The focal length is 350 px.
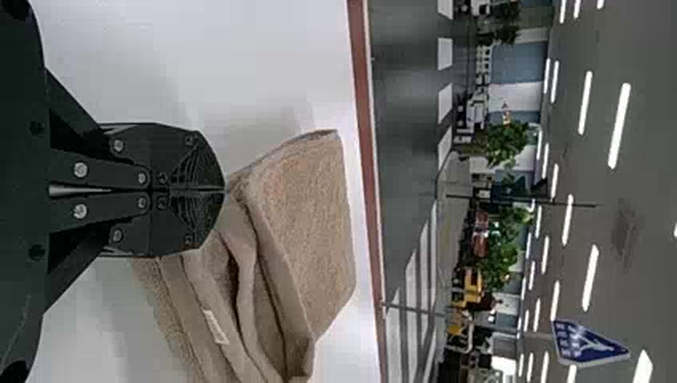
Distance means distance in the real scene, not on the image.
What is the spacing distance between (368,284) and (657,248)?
15.701 feet

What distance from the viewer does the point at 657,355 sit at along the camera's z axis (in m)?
3.674

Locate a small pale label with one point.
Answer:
(216,327)

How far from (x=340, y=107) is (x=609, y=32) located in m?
7.732

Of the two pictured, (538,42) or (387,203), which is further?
(538,42)

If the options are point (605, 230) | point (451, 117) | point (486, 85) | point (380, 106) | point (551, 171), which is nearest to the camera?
point (380, 106)

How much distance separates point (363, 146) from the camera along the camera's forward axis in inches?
112.23

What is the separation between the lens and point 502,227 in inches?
489.73

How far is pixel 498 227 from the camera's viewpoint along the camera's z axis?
1247.2 cm

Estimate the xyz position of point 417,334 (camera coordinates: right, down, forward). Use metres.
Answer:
(1.291, 2.367, 5.645)

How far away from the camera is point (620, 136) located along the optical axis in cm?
511.5

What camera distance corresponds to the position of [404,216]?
14.425 feet

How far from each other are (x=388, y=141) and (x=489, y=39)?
1204.2 cm

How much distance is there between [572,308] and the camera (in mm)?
7196

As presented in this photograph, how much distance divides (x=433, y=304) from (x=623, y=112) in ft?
15.069

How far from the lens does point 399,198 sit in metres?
4.110

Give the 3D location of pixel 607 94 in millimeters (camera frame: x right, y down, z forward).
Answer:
(4574, -1621, 5823)

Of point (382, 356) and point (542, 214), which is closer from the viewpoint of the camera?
point (382, 356)
